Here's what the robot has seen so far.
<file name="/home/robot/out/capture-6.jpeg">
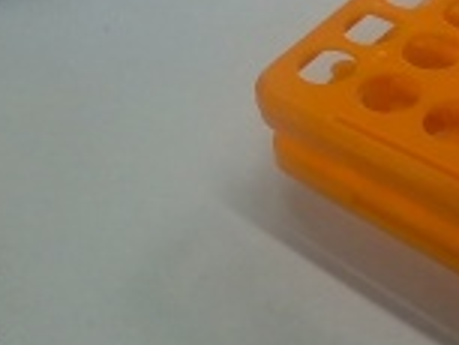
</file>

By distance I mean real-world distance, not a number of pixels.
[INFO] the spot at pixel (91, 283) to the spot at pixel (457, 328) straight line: 11.7 cm.
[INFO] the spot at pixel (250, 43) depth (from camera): 29.7 cm.
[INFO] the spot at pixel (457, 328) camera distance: 18.3 cm.
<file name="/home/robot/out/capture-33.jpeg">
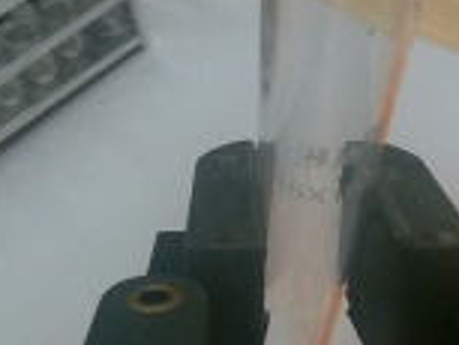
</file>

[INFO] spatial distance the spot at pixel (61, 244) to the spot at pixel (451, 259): 23.8 cm.
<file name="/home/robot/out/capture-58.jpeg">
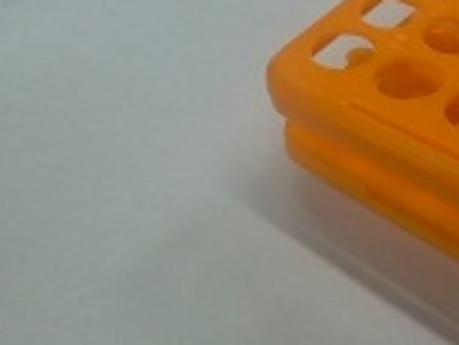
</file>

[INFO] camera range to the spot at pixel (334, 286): 19.0 cm.
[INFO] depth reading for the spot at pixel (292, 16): 28.8 cm.
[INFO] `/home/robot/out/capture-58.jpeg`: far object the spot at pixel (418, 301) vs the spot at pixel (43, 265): The spot at pixel (43, 265).
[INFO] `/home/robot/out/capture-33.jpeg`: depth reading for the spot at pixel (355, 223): 8.7 cm.
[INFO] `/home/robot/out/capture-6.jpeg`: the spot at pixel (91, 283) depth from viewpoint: 21.8 cm.
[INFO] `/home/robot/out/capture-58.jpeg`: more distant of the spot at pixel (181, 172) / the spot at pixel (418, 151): The spot at pixel (181, 172).
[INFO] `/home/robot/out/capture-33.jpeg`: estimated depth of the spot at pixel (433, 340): 7.8 cm.
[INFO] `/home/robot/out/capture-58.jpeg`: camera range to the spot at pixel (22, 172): 25.0 cm.
